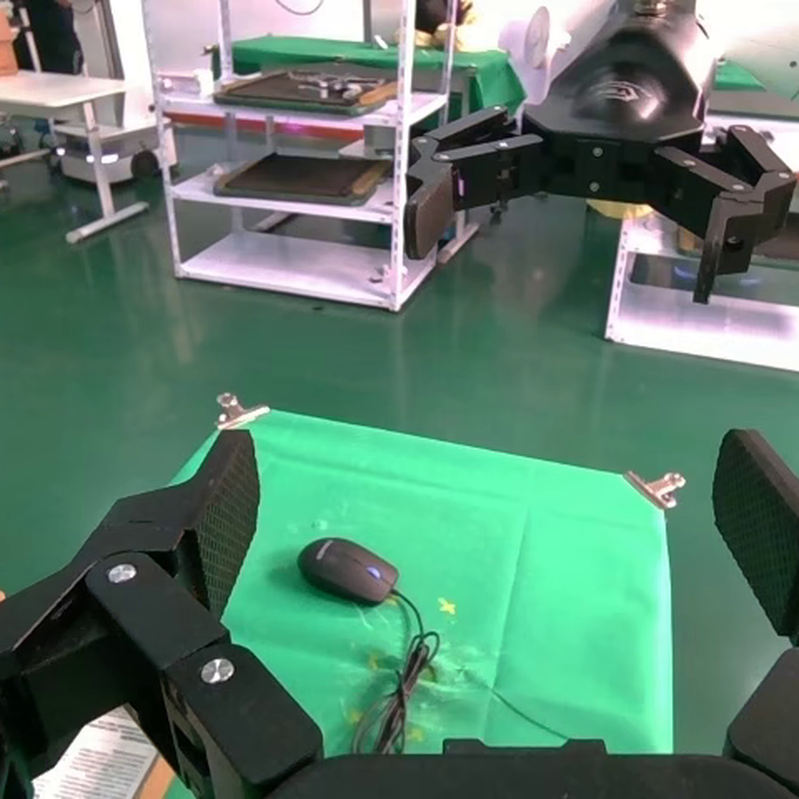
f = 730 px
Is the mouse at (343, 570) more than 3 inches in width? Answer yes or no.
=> No.
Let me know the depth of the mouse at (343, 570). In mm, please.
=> Roughly 681 millimetres.
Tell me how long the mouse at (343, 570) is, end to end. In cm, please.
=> Roughly 9.5 centimetres.
